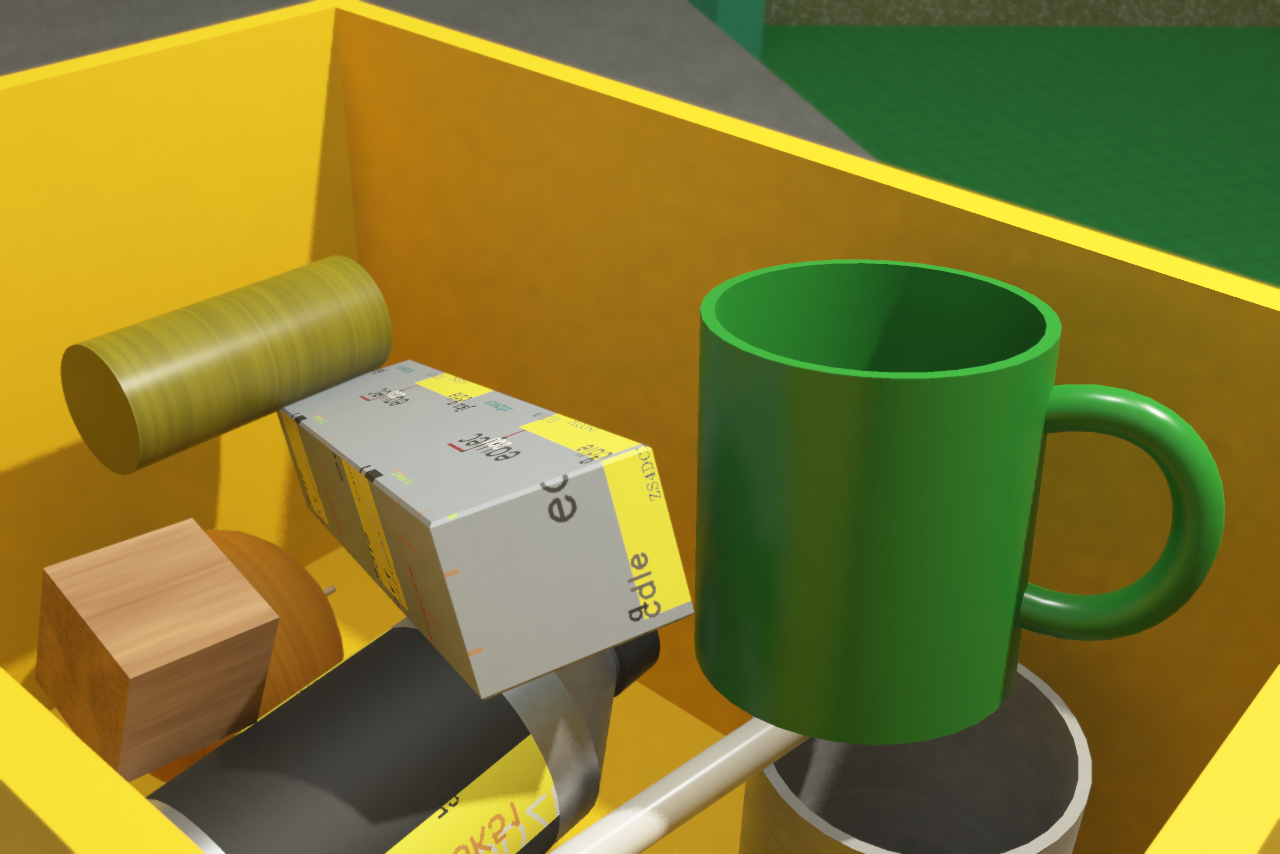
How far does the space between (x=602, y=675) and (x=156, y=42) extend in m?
0.251

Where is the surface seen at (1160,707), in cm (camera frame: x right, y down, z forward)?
(13.5, 7.3, 36.2)

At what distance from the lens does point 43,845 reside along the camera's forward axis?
17.8 cm

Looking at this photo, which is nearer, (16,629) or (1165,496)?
(1165,496)

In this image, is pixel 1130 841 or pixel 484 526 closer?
pixel 484 526

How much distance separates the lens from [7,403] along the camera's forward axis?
43.4 cm

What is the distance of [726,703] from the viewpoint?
0.482 m

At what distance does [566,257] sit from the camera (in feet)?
1.462

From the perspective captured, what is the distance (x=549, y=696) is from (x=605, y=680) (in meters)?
0.028

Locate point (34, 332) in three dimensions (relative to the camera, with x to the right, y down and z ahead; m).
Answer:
(-0.187, -0.029, 0.432)

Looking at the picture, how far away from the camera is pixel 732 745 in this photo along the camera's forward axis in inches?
12.73

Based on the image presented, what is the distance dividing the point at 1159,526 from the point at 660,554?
5.54 inches

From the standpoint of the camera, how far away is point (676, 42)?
1.174 meters

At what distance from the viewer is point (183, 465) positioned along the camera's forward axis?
19.54 inches

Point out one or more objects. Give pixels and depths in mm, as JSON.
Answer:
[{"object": "mug", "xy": [901, 496], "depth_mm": 272}, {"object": "bottle", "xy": [409, 759], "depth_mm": 286}]

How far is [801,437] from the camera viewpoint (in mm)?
272

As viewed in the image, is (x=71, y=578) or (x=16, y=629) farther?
(x=16, y=629)

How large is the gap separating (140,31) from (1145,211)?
188.1cm
